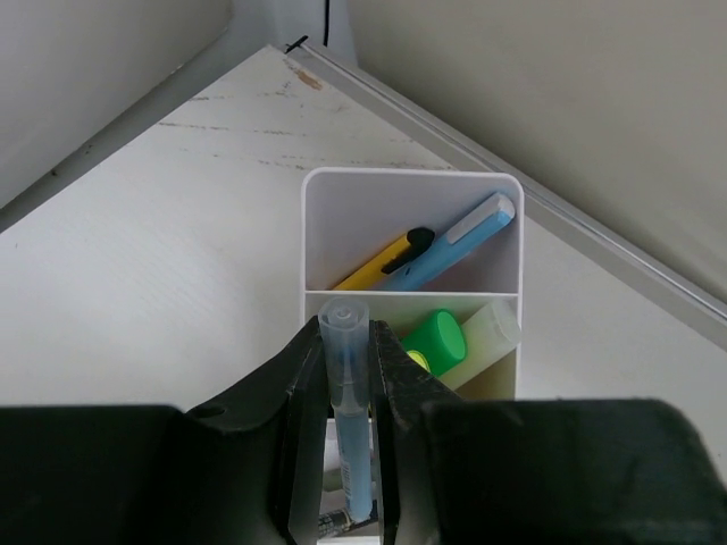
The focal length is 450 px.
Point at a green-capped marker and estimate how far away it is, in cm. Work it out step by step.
Location: (434, 336)
Endpoints: (421, 323), (456, 364)
Apparent size = √((456 - 421)² + (364 - 323)²) = 54 px
Actual size ≈ 2.4 cm
Depth = focal length × actual size / apparent size = 450 × 2.4 / 54 = 20.0 cm
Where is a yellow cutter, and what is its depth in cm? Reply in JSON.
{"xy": [374, 269], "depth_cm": 25.7}
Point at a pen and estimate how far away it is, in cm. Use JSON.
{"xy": [350, 436], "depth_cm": 14.6}
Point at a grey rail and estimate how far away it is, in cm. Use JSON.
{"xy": [591, 233], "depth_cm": 36.1}
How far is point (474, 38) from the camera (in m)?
0.347
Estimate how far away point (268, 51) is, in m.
0.409
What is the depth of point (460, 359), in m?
0.195
